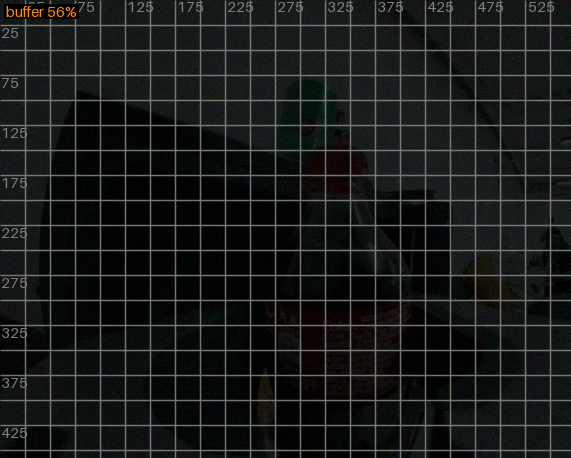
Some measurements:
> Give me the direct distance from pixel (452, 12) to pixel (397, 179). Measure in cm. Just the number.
148.2
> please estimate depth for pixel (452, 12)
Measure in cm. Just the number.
73.7
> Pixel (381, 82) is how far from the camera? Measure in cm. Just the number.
92.7
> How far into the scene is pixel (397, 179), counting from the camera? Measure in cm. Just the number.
101.6
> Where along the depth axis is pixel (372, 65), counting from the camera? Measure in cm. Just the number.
88.9
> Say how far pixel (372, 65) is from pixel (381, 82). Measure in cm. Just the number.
11.3
